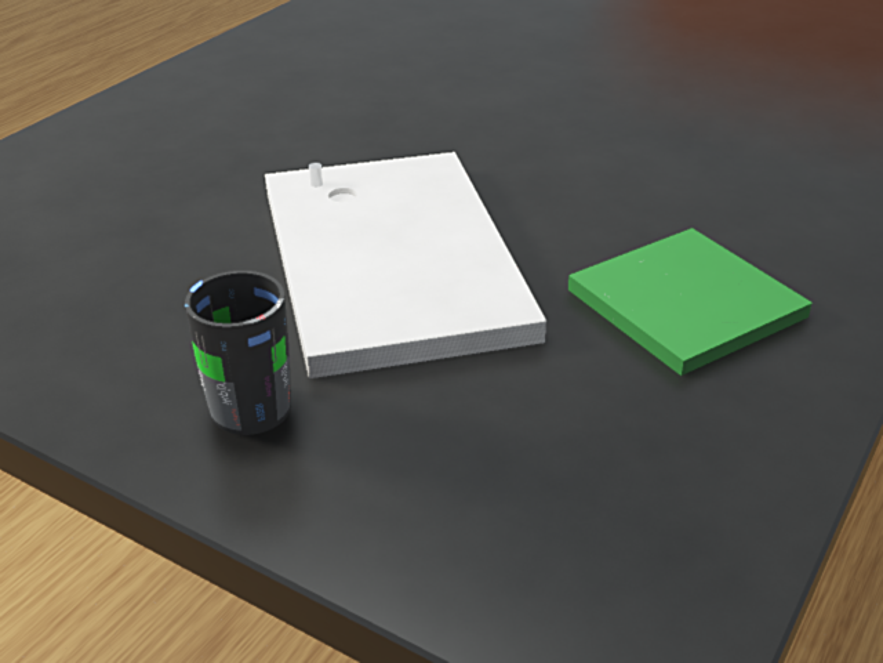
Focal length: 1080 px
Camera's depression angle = 36°
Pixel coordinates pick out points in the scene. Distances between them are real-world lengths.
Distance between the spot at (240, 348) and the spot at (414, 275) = 14.5 cm
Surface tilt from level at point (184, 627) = 0°
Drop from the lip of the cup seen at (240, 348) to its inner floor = 6.4 cm
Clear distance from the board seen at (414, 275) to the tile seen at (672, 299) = 2.8 cm
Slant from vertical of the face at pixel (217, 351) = 1°
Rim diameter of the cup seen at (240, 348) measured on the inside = 4.1 cm
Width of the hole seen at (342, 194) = 1.8 cm
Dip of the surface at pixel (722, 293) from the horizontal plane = 0°
